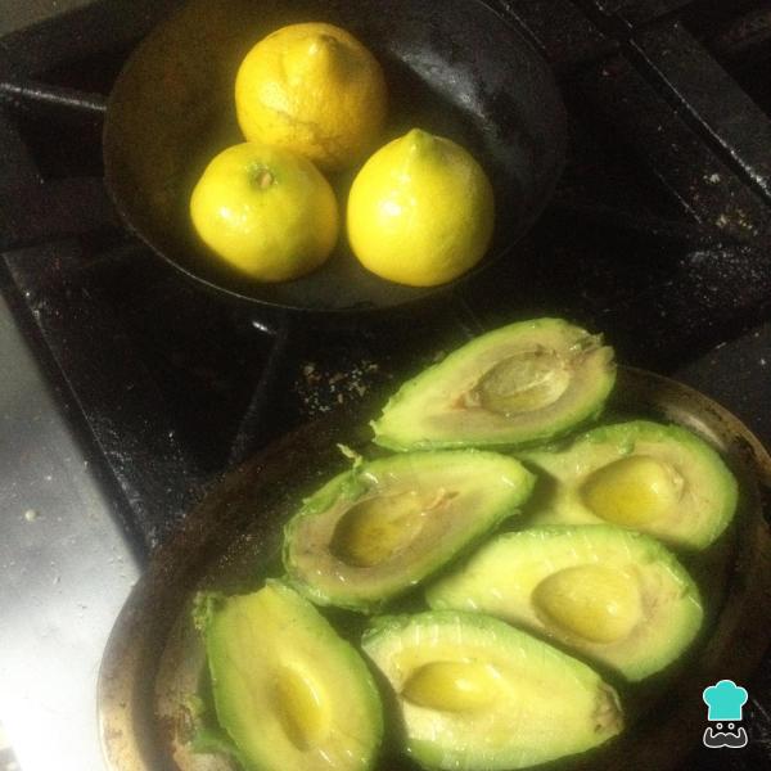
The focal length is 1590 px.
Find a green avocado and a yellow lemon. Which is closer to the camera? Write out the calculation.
Green avocado: pixel (584, 594), depth ≈ 65.2 cm
Yellow lemon: pixel (420, 211), depth ≈ 74.7 cm
Depths: 65.2 < 74.7
Closer: green avocado
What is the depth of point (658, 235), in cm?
81.8
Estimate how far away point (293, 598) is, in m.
0.639
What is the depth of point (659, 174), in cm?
87.1
